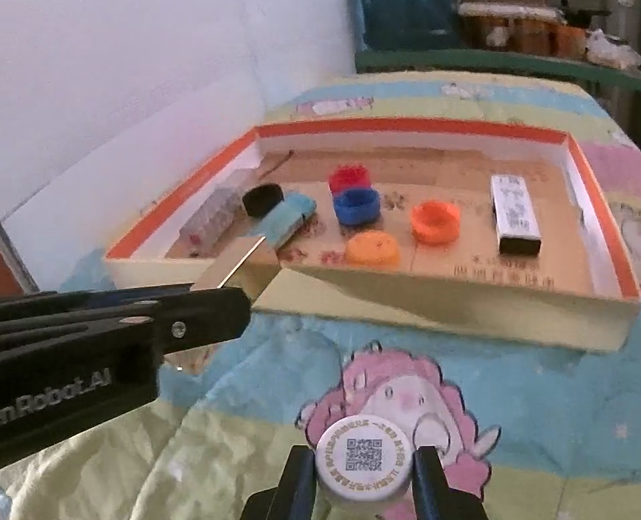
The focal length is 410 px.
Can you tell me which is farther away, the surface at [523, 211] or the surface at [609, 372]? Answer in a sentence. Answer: Checking the surface at [523, 211] against the surface at [609, 372], the farther from the camera turns out to be the surface at [523, 211].
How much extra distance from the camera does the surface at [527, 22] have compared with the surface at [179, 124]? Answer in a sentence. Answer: The difference in camera distance, the surface at [527, 22] minus the surface at [179, 124], is 39.8 centimetres.
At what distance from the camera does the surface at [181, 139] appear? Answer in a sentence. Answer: The camera is separated from the surface at [181, 139] by 44.8 centimetres.
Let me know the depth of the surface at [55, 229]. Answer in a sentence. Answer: The surface at [55, 229] sits 30.4 centimetres from the camera.
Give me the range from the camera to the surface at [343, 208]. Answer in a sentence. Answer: The depth of the surface at [343, 208] is 25.9 centimetres.
